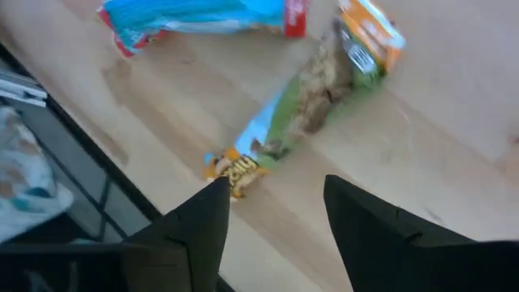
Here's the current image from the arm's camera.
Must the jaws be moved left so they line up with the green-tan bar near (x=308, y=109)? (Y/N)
N
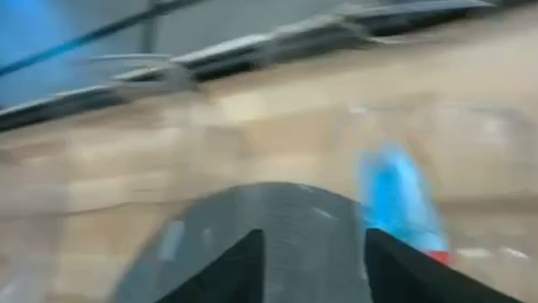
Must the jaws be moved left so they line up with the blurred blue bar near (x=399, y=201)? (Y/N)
N
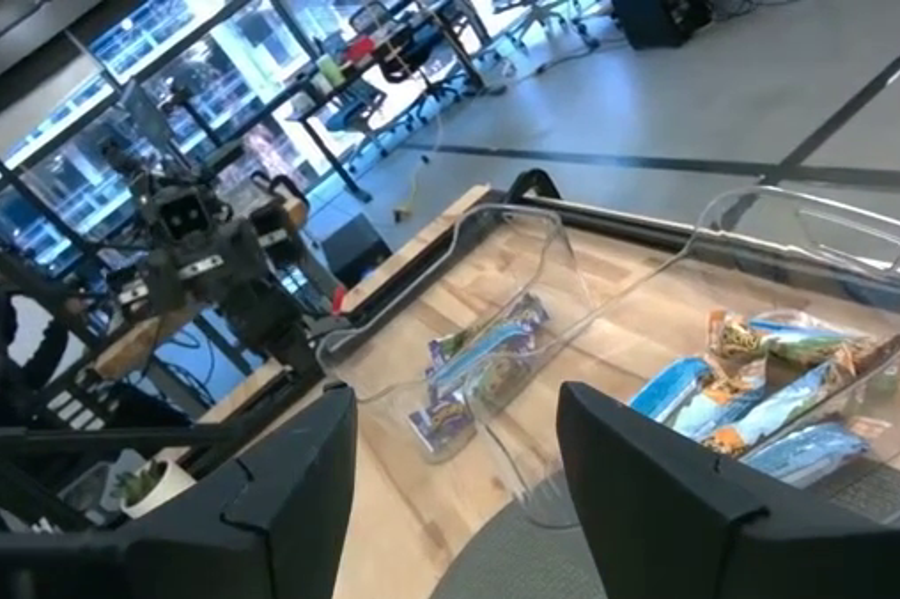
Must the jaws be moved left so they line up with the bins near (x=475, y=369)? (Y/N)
N
